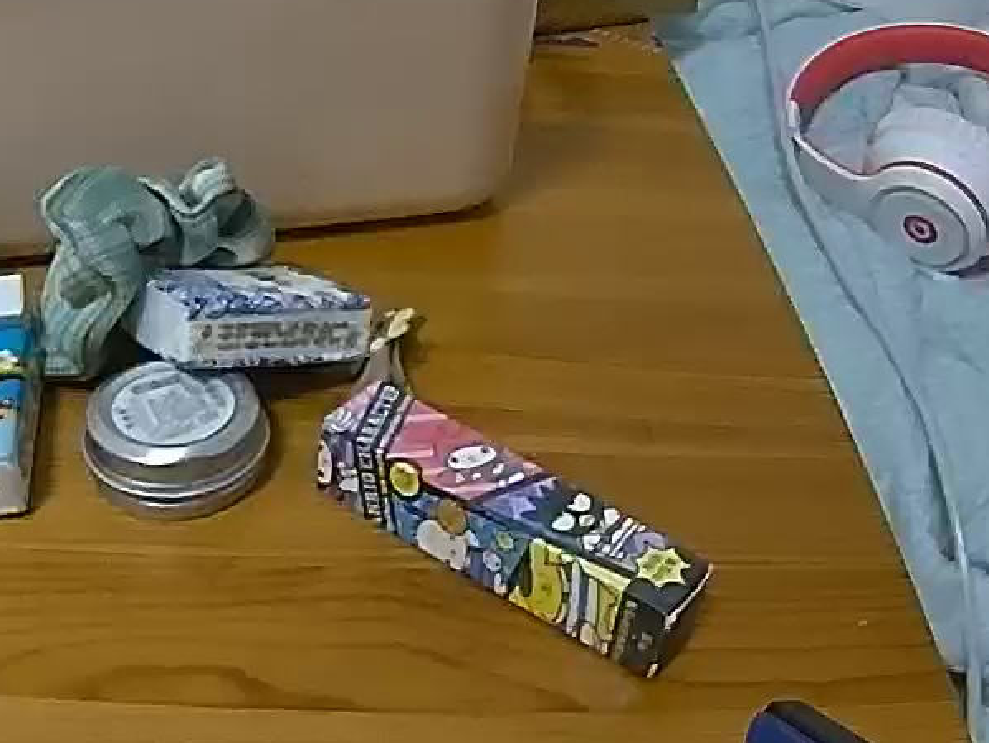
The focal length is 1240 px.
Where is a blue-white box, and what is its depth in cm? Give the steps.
Pixel: (253, 320)
Edges: (136, 320), (381, 320)
Apparent size = 381 - 136 = 245 px
Real size ≈ 7.4 cm
Distance from the camera = focal length · real size / apparent size = 1240 · 7.4 / 245 = 37.5 cm
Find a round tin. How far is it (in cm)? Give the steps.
Pixel: (177, 437)
Edges: (82, 430), (270, 449)
Apparent size = √((270 - 82)² + (449 - 430)²) = 189 px
Real size ≈ 5.2 cm
Distance from the camera = focal length · real size / apparent size = 1240 · 5.2 / 189 = 34.1 cm
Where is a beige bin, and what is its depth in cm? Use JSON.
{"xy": [146, 57], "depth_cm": 38.2}
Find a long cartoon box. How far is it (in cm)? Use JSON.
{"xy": [518, 528], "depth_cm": 30.6}
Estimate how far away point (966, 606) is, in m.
0.506
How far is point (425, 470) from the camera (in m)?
0.322
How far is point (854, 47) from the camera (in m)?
0.661
